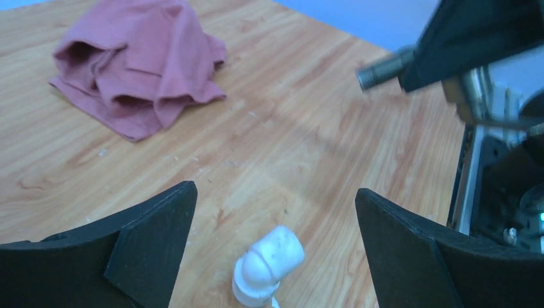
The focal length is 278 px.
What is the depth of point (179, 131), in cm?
32.9
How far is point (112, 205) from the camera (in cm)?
25.5
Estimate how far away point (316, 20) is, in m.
0.607
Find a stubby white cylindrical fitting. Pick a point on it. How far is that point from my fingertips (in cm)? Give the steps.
Where the fingertips would meet: pixel (275, 191), depth ≈ 14.9 cm
Stubby white cylindrical fitting: pixel (268, 262), depth ≈ 19.0 cm
Forward = object depth - fingertip depth = 19.0 - 14.9 = 4.1 cm
Right of the fingertips ≈ -0.5 cm
Down from the fingertips ≈ 5.5 cm
Straight-line distance = √(forward² + right² + down²) = √(4.1² + (-0.5)² + 5.5²) = 6.9 cm
